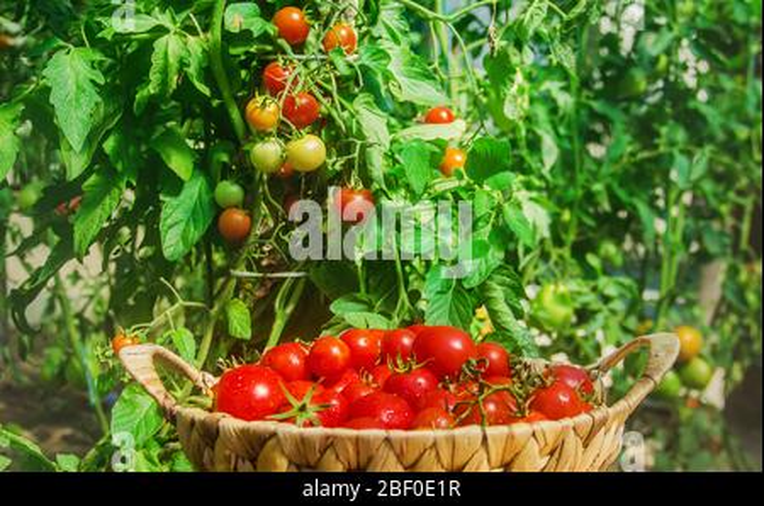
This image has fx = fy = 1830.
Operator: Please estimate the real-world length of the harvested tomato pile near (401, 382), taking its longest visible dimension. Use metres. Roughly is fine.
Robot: 0.30 m.
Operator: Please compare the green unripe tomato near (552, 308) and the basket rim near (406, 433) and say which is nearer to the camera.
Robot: The basket rim.
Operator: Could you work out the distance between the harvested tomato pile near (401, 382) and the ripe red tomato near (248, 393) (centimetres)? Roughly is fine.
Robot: 12 cm.
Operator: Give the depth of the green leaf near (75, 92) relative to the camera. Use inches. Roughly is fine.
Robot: 62 in.
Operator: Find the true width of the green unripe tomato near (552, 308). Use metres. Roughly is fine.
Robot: 0.06 m.
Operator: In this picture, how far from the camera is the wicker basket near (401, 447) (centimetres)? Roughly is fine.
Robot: 134 cm.
